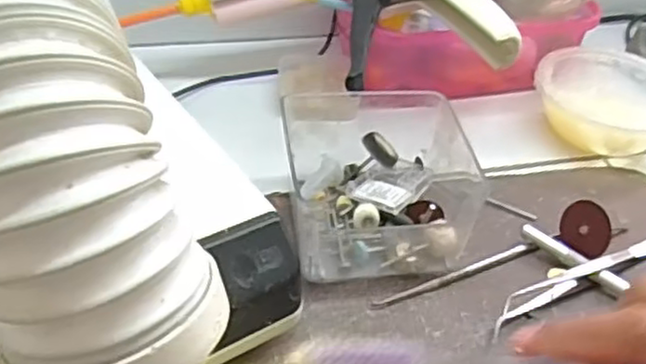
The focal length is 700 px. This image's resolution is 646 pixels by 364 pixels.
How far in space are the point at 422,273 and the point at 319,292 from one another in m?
0.057

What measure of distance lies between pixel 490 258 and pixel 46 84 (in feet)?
0.908

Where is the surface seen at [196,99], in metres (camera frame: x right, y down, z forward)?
(-0.087, -0.057, 0.497)

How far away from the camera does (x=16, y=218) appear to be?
0.169 meters

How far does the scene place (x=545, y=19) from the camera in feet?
1.636

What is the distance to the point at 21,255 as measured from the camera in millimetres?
173

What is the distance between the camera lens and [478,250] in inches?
15.46

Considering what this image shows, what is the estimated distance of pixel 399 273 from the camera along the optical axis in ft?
1.221

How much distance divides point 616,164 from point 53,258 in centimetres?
39.7

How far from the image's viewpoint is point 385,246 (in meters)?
0.379

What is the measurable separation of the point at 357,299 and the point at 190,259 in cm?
17.0

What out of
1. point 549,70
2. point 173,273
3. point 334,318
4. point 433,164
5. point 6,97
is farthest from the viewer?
point 549,70

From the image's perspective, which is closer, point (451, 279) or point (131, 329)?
point (131, 329)

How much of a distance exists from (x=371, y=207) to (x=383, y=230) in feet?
0.048

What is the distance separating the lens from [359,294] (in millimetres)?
365

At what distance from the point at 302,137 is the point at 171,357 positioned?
0.768 feet

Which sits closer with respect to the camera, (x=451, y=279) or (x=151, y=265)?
(x=151, y=265)

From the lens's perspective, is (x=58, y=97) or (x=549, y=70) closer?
(x=58, y=97)

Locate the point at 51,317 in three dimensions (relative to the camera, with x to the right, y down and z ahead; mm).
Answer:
(-66, 33, 180)

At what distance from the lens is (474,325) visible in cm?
35.1

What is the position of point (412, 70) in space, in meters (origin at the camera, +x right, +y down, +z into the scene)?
(0.067, -0.084, 0.524)

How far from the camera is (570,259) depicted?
379 mm

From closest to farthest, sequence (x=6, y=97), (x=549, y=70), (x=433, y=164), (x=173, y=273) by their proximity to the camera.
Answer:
(x=6, y=97) < (x=173, y=273) < (x=433, y=164) < (x=549, y=70)
